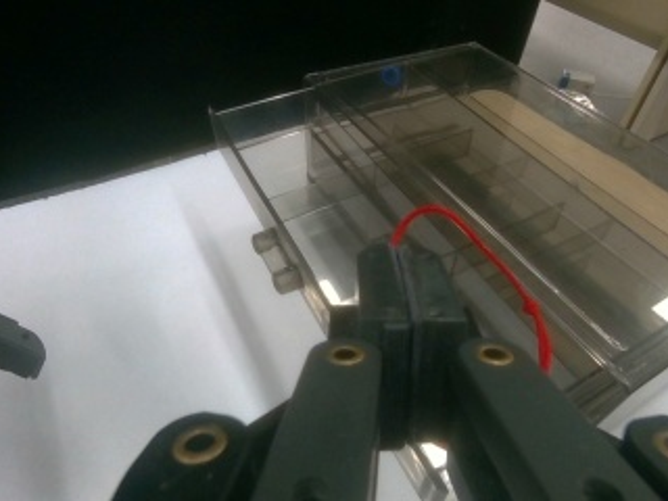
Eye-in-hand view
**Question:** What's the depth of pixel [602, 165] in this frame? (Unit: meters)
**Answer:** 0.247 metres.

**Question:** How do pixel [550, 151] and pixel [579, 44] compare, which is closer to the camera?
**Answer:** Pixel [550, 151].

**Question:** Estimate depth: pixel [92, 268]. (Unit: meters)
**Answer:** 0.307 metres.

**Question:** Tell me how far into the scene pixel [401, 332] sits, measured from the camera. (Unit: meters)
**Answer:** 0.079 metres.

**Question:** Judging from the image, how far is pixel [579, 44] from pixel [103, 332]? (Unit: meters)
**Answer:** 2.496 metres.

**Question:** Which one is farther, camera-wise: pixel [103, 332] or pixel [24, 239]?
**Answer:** Pixel [24, 239].

